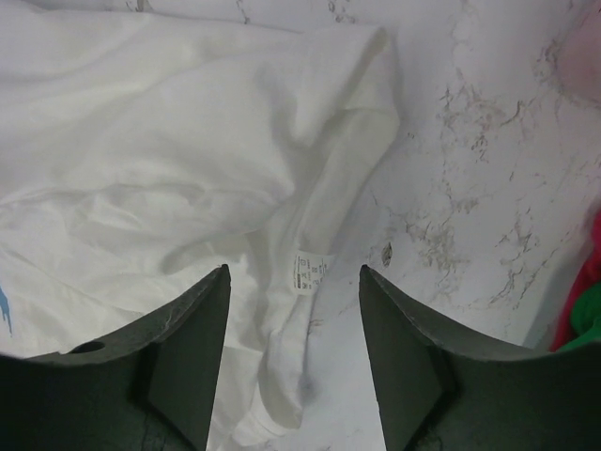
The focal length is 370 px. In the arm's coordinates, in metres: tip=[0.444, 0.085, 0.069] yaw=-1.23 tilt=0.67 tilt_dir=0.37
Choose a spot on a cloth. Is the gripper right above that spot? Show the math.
Cloth: at (174, 147)
Spot straight below the gripper: (296, 249)
Gap right in the picture ≈ -0.052 m
Gap up in the picture ≈ 0.053 m
Picture right, in the arm's axes = (cos(yaw), sin(yaw)) = (cos(-1.23), sin(-1.23)) = (0.334, -0.942)
Picture up, in the arm's axes = (-sin(yaw), cos(yaw)) = (0.942, 0.334)
Move = gap right × picture right + gap up × picture up = -0.052 × (0.334, -0.942) + 0.053 × (0.942, 0.334) = (0.033, 0.067) m
Target = tip + move = (0.444, 0.085) + (0.033, 0.067) = (0.477, 0.152) m
Length of the move = √(0.033² + 0.067²) = 0.075 m
Lined up (within 0.02 m)? 0.075 ≥ 0.02, so no
